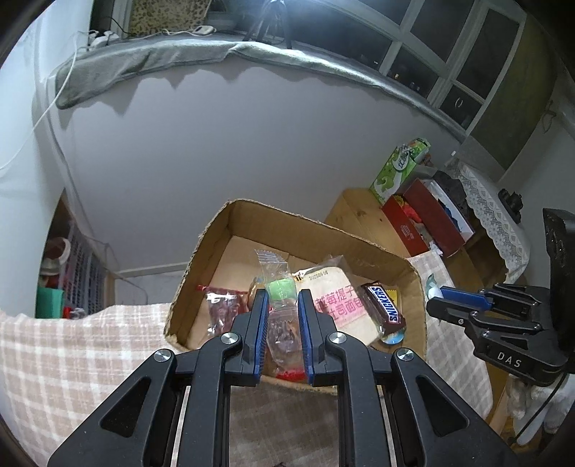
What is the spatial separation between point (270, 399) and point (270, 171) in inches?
23.09

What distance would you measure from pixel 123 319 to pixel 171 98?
1.409 ft

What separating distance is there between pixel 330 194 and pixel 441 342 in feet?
2.197

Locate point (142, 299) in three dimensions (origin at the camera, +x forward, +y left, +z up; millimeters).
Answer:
(791, 611, -261)

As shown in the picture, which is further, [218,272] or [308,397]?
[218,272]

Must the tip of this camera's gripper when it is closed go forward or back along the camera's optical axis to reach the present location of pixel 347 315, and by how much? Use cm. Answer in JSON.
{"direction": "forward", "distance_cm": 8.5}

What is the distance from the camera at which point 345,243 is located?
0.260 m

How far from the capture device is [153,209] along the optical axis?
0.592m

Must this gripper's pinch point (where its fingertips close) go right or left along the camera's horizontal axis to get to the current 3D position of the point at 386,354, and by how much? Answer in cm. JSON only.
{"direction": "right", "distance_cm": 4.2}

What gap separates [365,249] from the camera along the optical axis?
0.856 ft

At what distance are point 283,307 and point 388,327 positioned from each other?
172 millimetres

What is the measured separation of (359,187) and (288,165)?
37.6 cm

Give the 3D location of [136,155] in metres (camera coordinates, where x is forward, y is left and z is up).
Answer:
(0.429, 0.362, 0.206)

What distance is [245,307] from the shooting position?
0.657 ft

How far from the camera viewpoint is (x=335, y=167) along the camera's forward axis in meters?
0.714

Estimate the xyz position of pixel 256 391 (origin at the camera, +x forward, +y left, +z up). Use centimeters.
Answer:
(18.3, 2.7, -15.4)

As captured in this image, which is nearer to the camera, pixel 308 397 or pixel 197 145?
pixel 308 397

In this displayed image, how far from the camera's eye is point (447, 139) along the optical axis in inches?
29.11

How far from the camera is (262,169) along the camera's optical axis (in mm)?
625

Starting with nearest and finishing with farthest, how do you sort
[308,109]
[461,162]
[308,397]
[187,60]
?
[308,397]
[187,60]
[308,109]
[461,162]

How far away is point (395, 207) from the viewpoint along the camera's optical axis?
765mm

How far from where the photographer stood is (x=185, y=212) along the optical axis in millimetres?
656

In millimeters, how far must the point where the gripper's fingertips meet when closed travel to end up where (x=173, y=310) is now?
92

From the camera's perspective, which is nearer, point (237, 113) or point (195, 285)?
point (195, 285)

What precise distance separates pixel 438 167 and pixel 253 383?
1262 mm

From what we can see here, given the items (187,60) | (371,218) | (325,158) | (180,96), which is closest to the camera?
(187,60)

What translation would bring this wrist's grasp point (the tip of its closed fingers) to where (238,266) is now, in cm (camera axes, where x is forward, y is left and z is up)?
(12.6, 5.2, 0.2)
